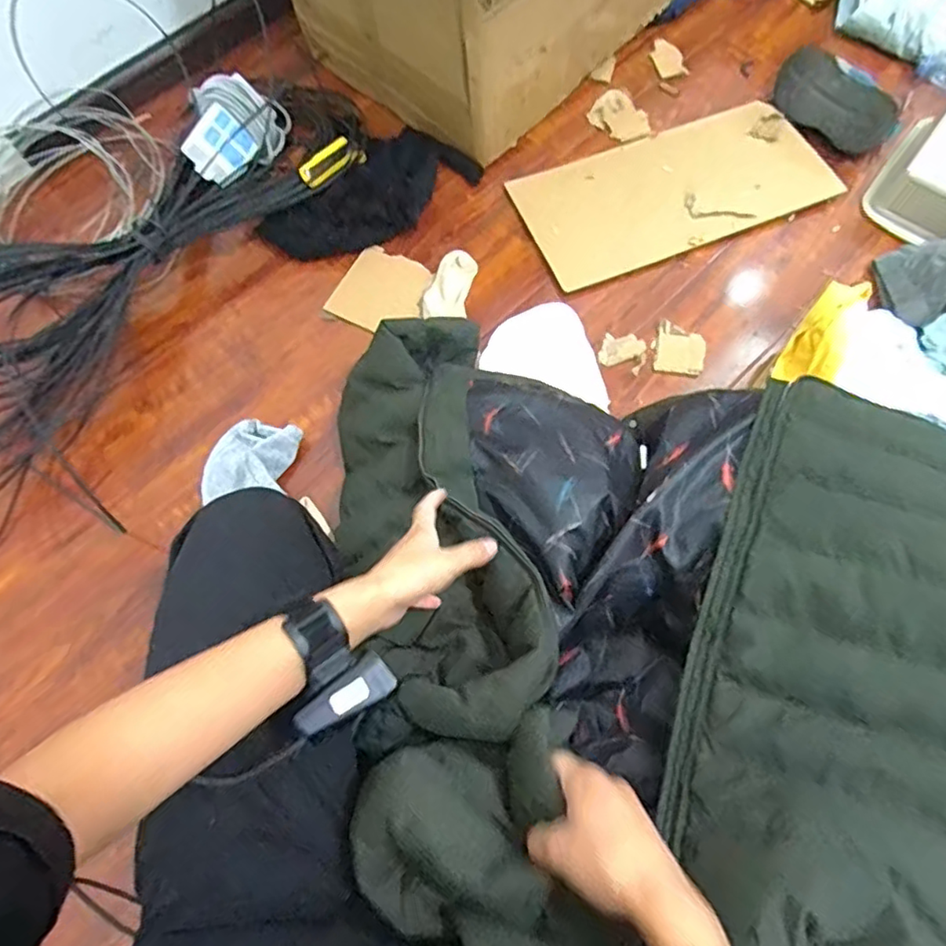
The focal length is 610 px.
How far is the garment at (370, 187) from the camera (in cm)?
92.3
